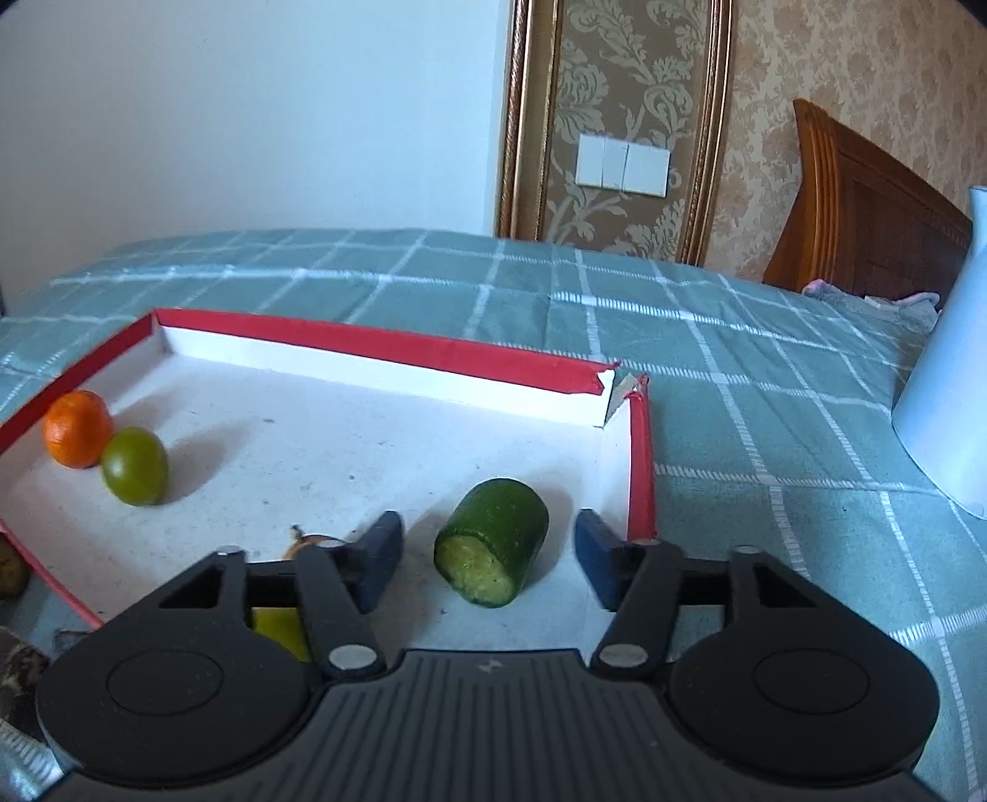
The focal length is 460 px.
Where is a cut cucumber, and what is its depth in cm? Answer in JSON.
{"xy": [488, 544], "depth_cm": 13.9}
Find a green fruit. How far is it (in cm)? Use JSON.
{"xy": [135, 458], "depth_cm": 15.2}
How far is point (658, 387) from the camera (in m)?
0.28
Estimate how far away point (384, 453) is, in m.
0.21
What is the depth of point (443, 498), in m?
0.19
